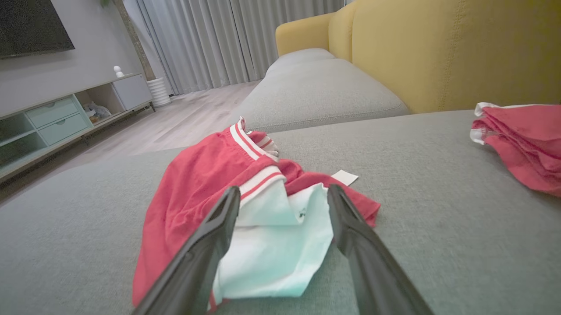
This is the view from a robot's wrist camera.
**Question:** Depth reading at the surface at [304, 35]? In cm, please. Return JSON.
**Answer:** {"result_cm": 240}

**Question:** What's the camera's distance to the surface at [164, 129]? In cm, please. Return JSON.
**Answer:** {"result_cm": 202}

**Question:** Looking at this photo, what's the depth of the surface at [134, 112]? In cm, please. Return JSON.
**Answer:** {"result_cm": 290}

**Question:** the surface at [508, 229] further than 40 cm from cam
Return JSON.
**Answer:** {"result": false}

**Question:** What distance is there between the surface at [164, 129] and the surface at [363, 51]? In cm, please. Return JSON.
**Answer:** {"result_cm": 179}

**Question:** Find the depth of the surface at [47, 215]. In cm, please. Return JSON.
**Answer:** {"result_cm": 31}

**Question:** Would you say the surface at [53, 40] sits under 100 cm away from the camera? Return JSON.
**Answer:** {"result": false}

